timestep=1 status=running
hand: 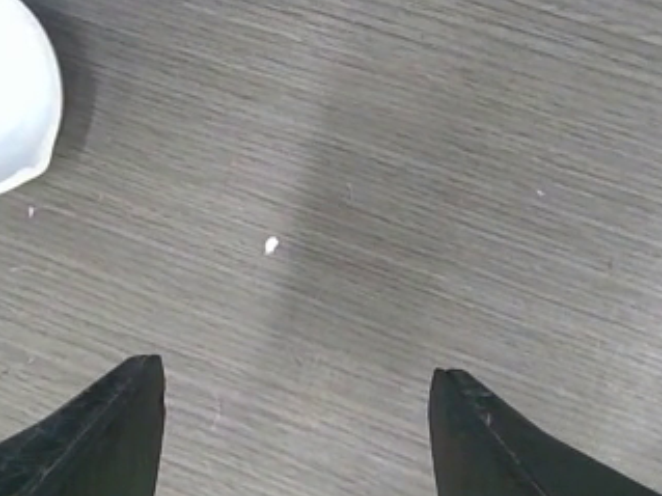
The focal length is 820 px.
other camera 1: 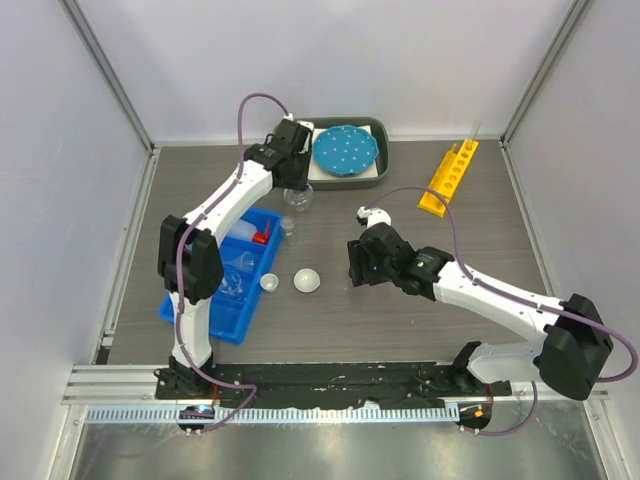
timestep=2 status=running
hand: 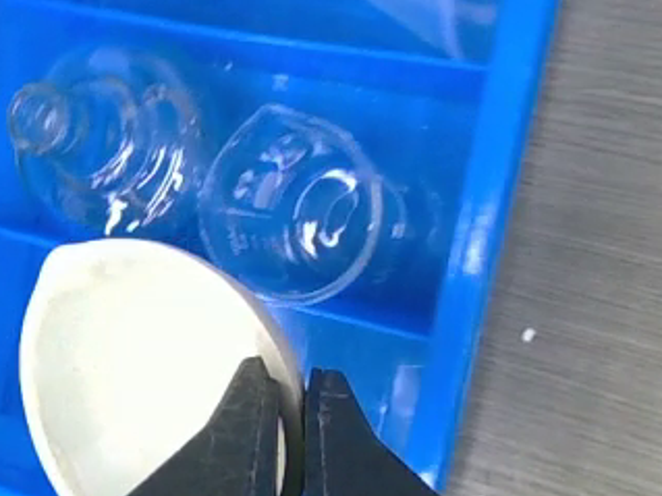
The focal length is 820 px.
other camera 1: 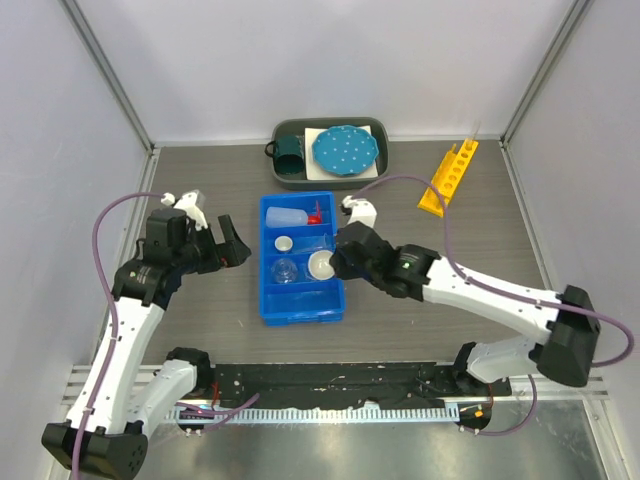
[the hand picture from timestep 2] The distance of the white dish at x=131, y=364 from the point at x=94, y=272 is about 0.019 m.
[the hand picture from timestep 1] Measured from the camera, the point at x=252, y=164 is 0.251 m away.
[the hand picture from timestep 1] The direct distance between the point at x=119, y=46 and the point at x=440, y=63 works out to 0.099 m.
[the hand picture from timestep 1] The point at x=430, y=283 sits 0.247 m from the camera.
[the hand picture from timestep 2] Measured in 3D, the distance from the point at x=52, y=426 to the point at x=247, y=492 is 0.084 m.
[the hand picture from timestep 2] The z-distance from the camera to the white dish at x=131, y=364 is 0.151 m.
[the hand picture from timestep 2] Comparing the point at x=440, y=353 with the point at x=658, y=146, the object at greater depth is the point at x=658, y=146.
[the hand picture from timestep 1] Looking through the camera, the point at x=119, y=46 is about 0.253 m away.
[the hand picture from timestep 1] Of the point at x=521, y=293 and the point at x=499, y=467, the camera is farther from the point at x=521, y=293.
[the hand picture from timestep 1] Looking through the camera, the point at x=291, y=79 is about 0.247 m away.
